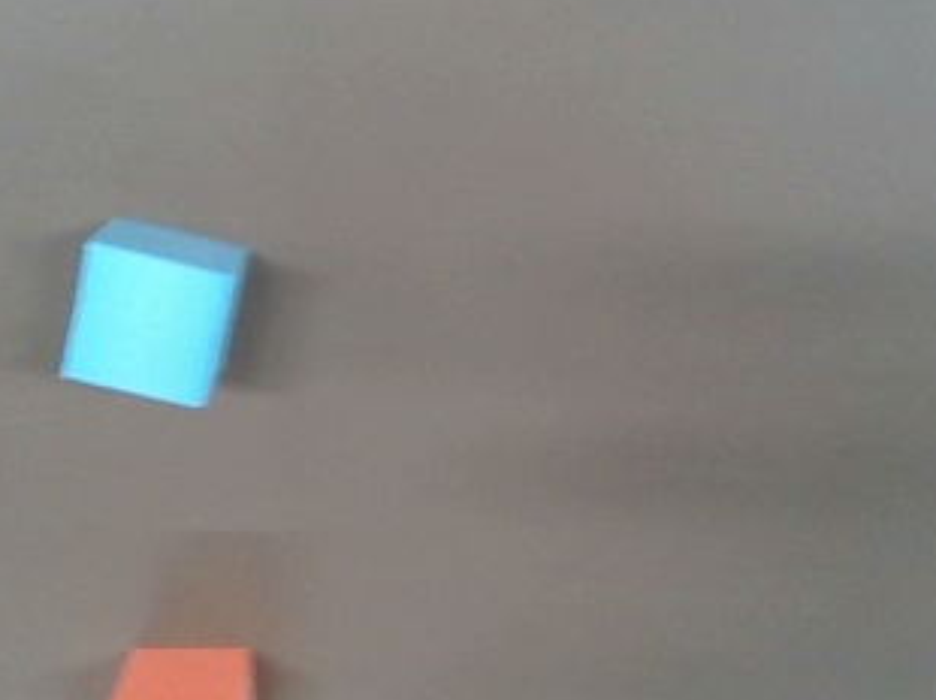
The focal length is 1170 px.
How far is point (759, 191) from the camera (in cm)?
54.1
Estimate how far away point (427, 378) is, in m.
0.56
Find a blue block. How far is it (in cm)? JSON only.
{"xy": [155, 315], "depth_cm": 49.1}
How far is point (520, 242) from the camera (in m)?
0.54
